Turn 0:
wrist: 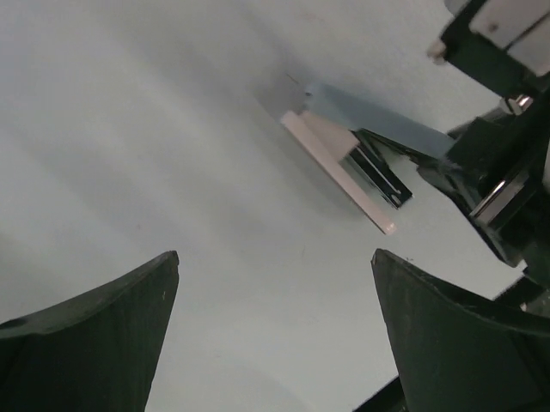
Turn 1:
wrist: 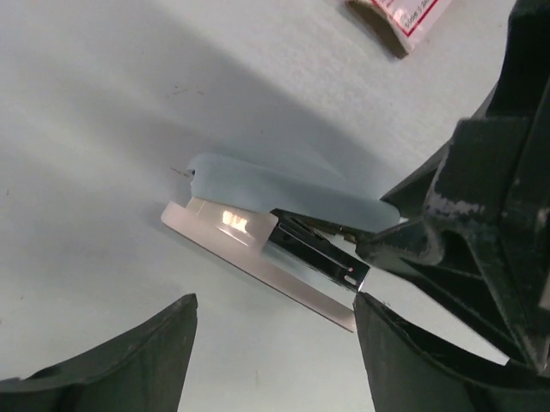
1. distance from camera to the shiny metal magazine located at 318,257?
approx. 153 millimeters
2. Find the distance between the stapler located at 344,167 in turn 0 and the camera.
approx. 238 millimeters
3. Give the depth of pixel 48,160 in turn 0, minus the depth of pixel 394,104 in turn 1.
58 millimeters
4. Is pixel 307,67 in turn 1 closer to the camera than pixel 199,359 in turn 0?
yes
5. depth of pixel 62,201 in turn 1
approx. 162 millimeters
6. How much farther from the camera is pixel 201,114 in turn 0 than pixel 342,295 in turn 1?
32 millimeters
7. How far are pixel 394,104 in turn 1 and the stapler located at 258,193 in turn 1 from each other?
approx. 91 millimeters
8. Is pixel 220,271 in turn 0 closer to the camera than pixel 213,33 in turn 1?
no
